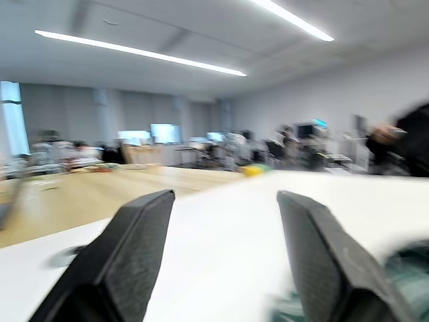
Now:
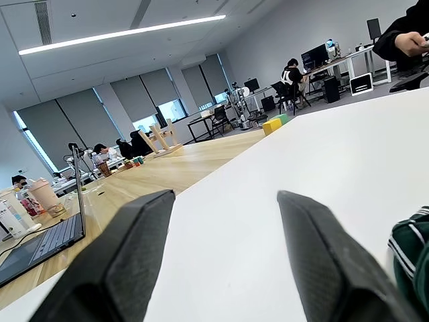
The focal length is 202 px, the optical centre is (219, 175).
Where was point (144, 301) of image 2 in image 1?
on the gripper
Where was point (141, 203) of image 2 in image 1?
on the gripper
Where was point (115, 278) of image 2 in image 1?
on the gripper
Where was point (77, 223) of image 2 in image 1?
[5, 211]
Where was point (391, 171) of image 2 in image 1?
hidden
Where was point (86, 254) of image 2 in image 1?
on the gripper
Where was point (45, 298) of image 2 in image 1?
on the gripper
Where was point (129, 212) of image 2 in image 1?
on the gripper
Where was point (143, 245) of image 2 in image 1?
on the gripper
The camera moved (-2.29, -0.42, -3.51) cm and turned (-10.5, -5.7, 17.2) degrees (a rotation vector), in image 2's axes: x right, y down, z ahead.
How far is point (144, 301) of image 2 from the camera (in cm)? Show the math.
Same point in image 1: it moves with the camera, so can't triangulate
Estimated depth ≈ 7.0 cm
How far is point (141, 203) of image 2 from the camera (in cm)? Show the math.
Same point in image 1: it moves with the camera, so can't triangulate
Estimated depth ≈ 7.4 cm
